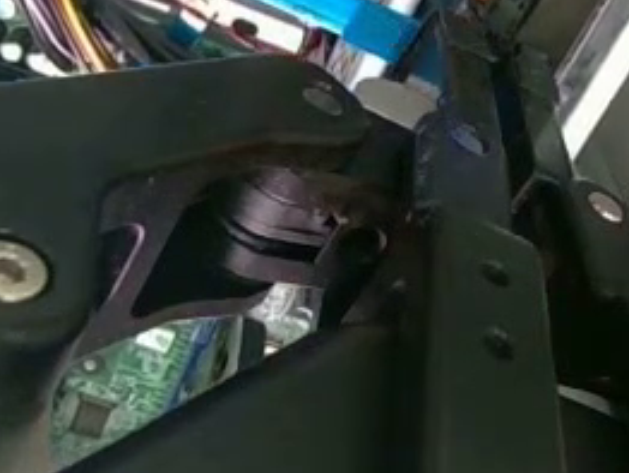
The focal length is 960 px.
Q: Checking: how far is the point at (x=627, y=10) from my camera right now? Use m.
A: 0.159 meters
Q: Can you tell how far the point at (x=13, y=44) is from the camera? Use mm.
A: 309 millimeters
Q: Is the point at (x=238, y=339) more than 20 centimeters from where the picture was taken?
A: Yes
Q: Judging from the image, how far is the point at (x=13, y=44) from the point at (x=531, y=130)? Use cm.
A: 21.7 centimeters
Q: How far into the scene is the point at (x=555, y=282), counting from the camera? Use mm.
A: 119 millimeters
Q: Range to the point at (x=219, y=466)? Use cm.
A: 7.3 centimeters
